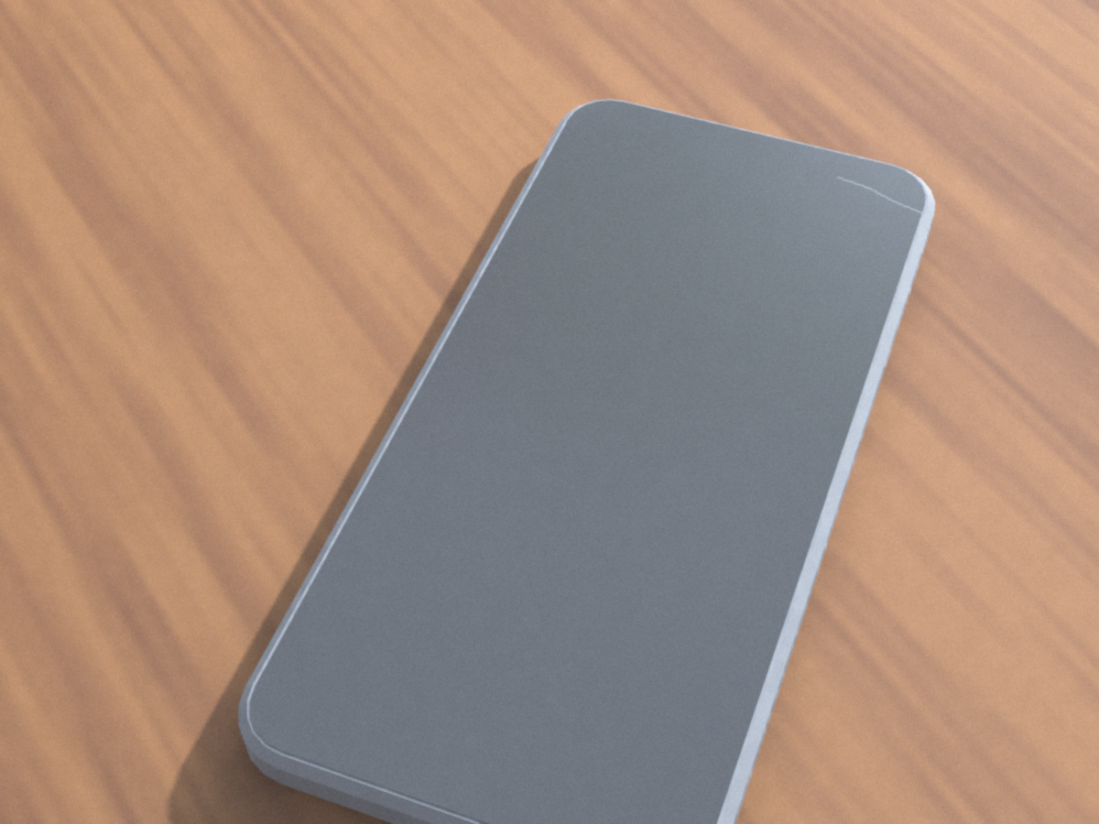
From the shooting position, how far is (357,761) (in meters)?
0.234

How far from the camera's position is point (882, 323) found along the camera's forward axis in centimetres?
28.4

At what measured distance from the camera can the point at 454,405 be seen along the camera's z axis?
10.79 inches

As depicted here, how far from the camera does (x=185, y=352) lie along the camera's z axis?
0.961 ft

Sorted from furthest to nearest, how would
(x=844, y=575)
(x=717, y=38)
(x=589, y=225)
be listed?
(x=717, y=38) > (x=589, y=225) > (x=844, y=575)

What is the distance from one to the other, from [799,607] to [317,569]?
0.074 meters

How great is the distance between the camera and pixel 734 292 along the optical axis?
0.948ft

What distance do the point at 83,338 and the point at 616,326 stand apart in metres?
0.096

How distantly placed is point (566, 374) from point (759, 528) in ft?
0.144

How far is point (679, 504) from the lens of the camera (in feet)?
0.855

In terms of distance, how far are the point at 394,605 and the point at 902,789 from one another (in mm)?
80

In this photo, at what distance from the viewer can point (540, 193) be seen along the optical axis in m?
0.305

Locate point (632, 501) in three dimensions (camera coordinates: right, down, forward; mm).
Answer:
(13, 14, 261)

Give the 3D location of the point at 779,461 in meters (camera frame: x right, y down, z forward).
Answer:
(0.037, 0.008, 0.266)

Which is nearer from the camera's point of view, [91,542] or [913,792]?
[913,792]

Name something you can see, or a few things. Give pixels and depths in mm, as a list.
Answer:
- phone [602,489]: 263 mm

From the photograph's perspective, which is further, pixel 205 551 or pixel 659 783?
pixel 205 551

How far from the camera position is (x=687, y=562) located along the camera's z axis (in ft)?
0.833
